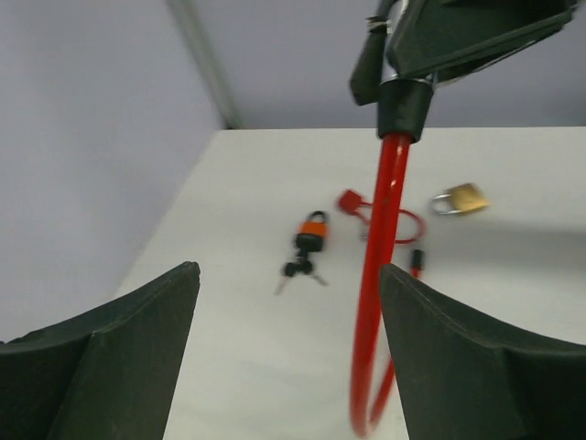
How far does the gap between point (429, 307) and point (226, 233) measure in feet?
1.745

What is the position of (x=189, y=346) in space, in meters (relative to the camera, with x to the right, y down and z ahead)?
(-0.147, 0.167, 0.491)

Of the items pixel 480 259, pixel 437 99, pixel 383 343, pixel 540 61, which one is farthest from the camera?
pixel 437 99

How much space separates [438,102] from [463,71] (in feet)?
1.718

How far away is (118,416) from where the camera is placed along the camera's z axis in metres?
0.081

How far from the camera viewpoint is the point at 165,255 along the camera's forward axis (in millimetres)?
610

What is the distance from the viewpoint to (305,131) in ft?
2.364

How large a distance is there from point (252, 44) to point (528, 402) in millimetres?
722

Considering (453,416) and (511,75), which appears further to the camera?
(511,75)

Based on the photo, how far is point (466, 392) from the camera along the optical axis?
0.073 metres

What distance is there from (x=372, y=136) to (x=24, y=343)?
2.133 ft

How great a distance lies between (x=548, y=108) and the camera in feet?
1.994

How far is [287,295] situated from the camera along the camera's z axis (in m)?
0.500

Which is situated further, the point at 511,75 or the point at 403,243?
the point at 511,75

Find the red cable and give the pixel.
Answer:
[371, 286]

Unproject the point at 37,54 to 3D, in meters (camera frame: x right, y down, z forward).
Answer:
(-0.323, -0.213, 0.440)

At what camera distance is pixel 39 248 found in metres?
0.465

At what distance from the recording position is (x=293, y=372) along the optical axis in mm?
432
